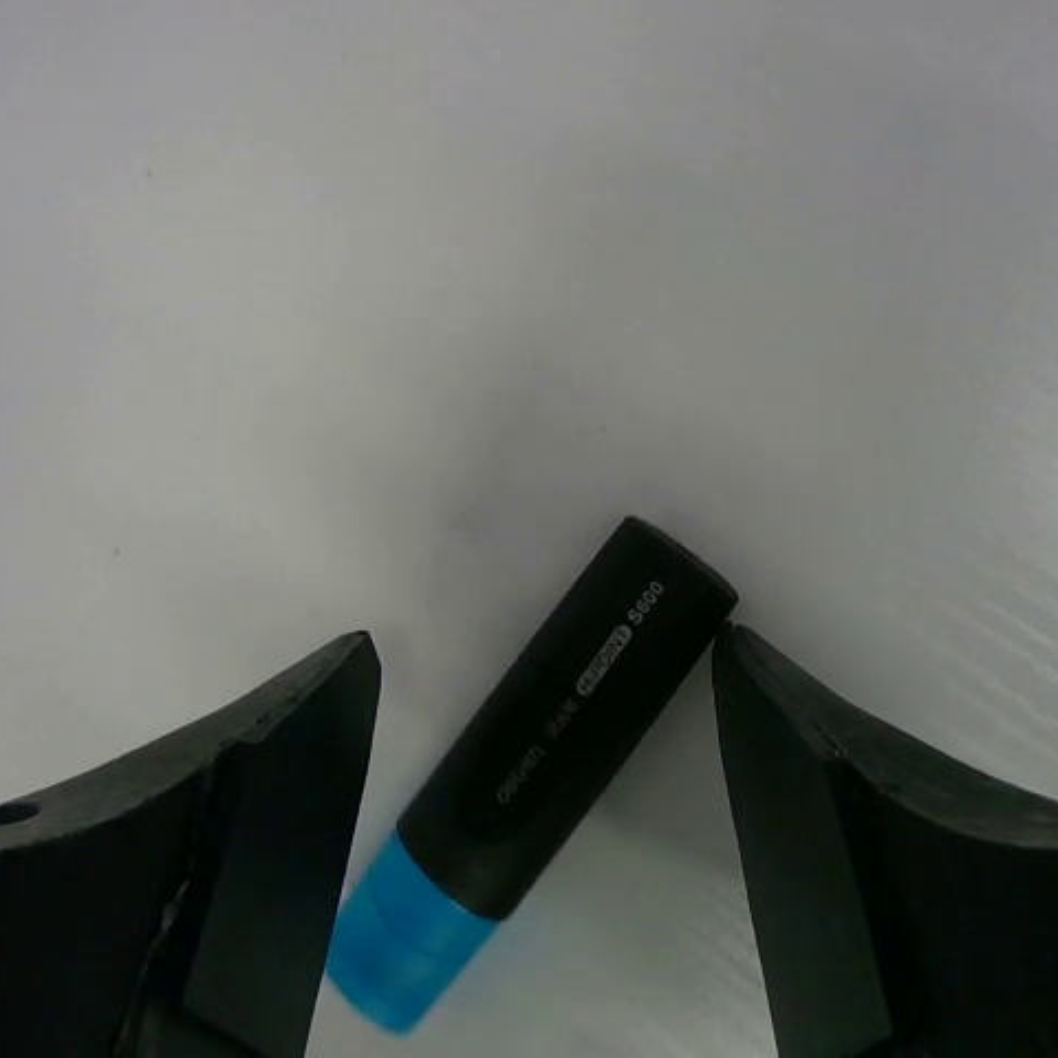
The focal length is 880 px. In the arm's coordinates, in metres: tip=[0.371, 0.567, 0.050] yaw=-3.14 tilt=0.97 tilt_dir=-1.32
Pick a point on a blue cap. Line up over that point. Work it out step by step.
Blue cap: at (402, 942)
Spot straight below the gripper: (544, 647)
Offset right in the picture ≈ -0.026 m
Offset up in the picture ≈ -0.052 m
Picture right, in the arm's axes = (cos(yaw), sin(yaw)) = (cos(-3.14), sin(-3.14)) = (-1.000, -0.002)
Picture up, in the arm's axes = (-sin(yaw), cos(yaw)) = (0.002, -1.000)
Move = offset right × picture right + offset up × picture up = -0.026 × (-1.000, -0.002) + (-0.052) × (0.002, -1.000) = (0.026, 0.052) m
Goal = tip + move = (0.371, 0.567) + (0.026, 0.052) = (0.397, 0.619) m
Distance to move = √(0.026² + 0.052²) = 0.058 m
Lined up before the move (within 0.02 m)? 0.058 ≥ 0.02, so no
